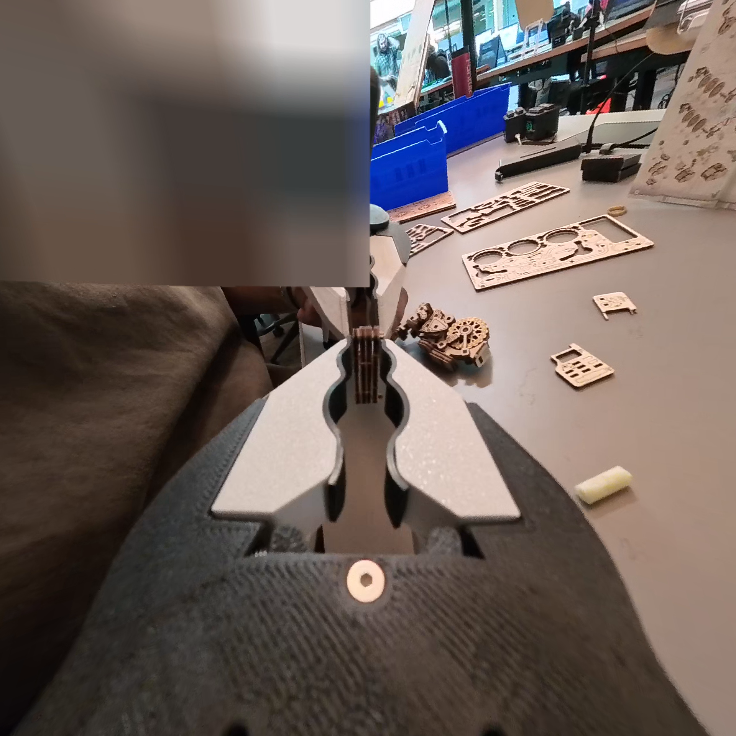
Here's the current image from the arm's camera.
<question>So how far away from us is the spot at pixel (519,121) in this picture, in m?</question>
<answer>Around 0.730 meters.</answer>
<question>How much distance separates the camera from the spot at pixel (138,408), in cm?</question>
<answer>Around 19.5 centimeters.</answer>
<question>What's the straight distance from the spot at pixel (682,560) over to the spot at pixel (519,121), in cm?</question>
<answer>Around 92.1 centimeters.</answer>
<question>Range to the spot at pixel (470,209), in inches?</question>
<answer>Around 20.3 inches.</answer>
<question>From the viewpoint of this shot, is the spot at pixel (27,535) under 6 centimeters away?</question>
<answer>No.</answer>
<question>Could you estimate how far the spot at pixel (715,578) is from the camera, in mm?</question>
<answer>Around 127 millimeters.</answer>
